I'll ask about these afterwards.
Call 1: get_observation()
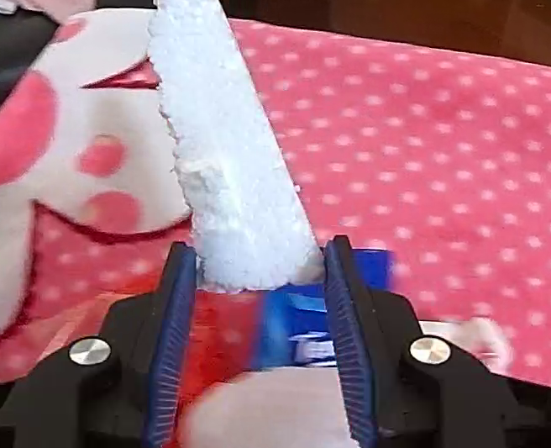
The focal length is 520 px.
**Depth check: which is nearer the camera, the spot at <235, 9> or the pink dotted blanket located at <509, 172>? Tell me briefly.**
The pink dotted blanket located at <509, 172> is closer.

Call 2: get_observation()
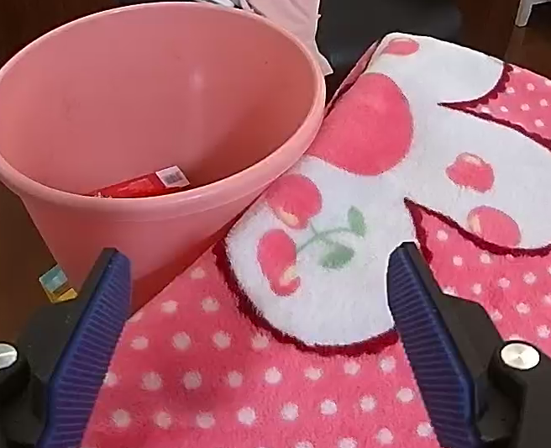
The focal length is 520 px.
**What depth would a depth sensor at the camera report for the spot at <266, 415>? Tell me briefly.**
21.0cm or so.

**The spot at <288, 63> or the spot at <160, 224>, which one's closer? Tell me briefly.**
The spot at <160, 224>.

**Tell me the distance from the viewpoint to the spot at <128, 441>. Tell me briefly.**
Roughly 19.4cm from the viewpoint.

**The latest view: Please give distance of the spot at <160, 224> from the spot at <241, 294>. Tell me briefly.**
Just about 5.5cm.

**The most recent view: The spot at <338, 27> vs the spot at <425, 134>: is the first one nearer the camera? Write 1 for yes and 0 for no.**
0

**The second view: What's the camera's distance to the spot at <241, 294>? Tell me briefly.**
Close to 24.1cm.

